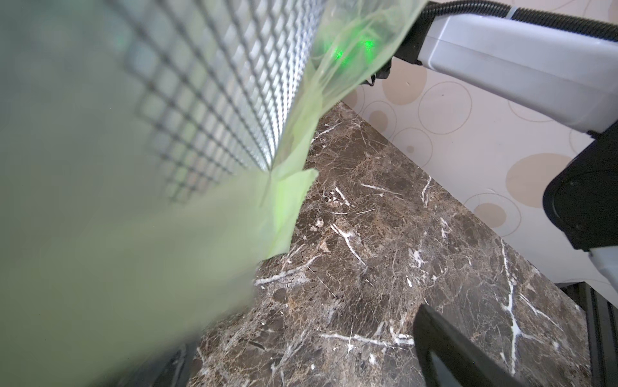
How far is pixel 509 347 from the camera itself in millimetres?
292

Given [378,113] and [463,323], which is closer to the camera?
[463,323]

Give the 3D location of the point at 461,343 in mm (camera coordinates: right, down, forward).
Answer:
(50, 45, 69)

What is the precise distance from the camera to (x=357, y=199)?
1.214 feet

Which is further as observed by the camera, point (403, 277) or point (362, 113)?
point (362, 113)

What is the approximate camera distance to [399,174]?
0.447 metres

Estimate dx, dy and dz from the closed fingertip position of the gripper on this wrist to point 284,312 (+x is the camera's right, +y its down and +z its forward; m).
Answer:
(-0.023, 0.071, 0.143)

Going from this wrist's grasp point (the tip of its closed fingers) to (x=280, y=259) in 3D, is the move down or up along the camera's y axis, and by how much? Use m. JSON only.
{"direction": "down", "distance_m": 0.026}

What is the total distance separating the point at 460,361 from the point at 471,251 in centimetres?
39.7

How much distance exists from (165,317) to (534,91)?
331 millimetres

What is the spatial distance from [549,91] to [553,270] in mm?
450

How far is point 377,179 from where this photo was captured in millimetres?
418

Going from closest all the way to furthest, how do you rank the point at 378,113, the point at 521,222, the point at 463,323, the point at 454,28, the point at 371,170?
the point at 454,28 → the point at 463,323 → the point at 371,170 → the point at 521,222 → the point at 378,113

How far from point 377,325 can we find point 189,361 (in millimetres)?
232

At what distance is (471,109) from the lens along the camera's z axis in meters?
0.447

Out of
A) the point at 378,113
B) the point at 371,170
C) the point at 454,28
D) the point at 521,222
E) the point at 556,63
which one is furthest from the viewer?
the point at 378,113

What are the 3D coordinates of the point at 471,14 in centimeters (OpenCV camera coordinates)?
(17.8, -18.0, 23.3)

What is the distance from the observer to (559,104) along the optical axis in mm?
193

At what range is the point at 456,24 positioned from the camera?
0.240 meters

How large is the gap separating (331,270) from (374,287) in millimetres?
62

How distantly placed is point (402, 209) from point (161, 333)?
0.380 m

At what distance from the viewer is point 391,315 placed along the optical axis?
270 millimetres

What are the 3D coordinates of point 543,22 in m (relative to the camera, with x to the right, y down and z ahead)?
(0.220, -0.148, 0.199)

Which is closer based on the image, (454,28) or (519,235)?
(454,28)

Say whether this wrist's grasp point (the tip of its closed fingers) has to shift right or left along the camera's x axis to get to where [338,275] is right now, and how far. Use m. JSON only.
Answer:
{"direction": "right", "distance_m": 0.043}

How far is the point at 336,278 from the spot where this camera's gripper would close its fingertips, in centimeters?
19.5

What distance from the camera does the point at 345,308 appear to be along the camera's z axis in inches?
10.19
